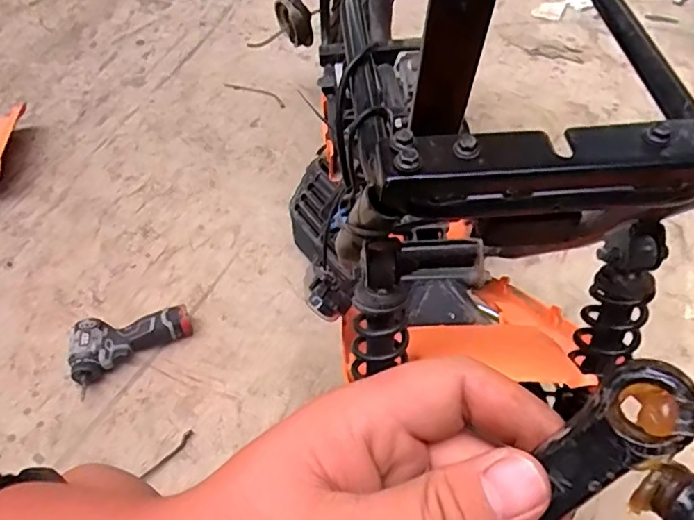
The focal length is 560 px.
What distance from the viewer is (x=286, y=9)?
4.166 ft

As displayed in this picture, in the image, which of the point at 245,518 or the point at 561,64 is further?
the point at 561,64

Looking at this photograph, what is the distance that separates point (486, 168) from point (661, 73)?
0.574 feet

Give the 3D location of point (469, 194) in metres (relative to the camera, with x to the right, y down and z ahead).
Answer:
(0.071, -0.039, 0.332)

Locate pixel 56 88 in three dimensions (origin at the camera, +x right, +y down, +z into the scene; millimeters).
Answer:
(-795, -470, 1469)

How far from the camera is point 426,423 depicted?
0.173m

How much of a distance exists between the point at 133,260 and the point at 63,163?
0.374 metres

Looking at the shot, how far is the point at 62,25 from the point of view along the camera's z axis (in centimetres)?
172.5

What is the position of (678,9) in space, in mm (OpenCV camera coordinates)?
(1056, -803, 1874)

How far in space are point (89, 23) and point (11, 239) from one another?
3.357 feet

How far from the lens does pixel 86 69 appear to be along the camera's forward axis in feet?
5.087

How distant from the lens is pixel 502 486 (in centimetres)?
15.1

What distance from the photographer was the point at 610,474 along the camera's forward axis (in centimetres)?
15.0

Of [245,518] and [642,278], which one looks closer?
[245,518]

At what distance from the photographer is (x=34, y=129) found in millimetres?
1308

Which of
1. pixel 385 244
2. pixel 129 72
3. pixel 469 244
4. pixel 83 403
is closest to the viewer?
pixel 385 244

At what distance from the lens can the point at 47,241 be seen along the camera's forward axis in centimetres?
109.5

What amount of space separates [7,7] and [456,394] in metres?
2.137

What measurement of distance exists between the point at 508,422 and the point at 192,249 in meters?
1.016

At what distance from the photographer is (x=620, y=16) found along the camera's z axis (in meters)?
0.441

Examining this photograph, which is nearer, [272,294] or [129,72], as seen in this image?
[272,294]

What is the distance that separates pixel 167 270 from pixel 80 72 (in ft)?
2.714

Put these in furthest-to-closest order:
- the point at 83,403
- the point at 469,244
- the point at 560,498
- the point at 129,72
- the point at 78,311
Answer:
the point at 129,72, the point at 78,311, the point at 83,403, the point at 469,244, the point at 560,498
